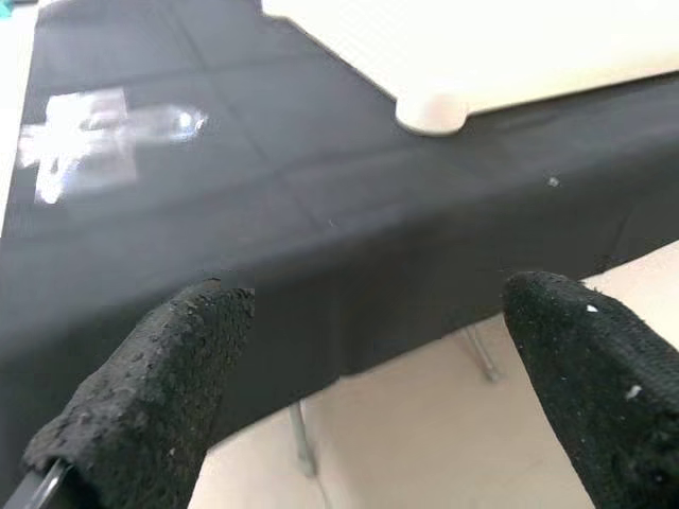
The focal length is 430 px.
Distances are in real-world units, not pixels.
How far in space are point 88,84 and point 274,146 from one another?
0.16 meters

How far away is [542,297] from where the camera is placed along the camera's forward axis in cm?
8.4

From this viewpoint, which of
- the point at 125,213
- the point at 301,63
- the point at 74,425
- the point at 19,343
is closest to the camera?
the point at 74,425

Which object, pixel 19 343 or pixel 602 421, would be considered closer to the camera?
pixel 602 421

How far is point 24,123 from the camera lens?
0.890 feet

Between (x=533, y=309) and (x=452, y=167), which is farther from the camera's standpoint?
(x=452, y=167)

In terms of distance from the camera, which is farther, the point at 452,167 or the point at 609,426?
the point at 452,167

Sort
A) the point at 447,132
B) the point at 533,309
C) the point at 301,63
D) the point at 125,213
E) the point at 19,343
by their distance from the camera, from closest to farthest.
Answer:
the point at 533,309 → the point at 19,343 → the point at 125,213 → the point at 447,132 → the point at 301,63

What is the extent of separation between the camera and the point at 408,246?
0.23 meters

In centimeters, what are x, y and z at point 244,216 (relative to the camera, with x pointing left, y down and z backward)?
(5.0, -2.0, -22.0)

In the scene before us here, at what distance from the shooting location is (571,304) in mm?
75

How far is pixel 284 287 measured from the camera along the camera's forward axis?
0.678 feet

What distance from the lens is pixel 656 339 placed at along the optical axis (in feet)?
0.21

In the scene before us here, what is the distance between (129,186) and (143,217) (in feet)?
0.10

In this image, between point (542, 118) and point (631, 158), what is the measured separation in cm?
6.2

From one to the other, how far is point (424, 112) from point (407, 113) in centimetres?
1.2

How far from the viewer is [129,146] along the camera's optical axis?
10.09 inches

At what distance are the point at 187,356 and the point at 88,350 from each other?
14.0 centimetres

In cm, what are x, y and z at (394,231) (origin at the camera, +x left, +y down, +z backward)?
(-2.7, -1.2, -22.6)

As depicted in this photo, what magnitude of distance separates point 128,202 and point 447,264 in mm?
175

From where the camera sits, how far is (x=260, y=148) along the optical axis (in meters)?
0.26

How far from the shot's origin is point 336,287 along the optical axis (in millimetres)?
221

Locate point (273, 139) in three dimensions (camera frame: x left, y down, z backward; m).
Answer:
(0.043, -0.073, -0.269)
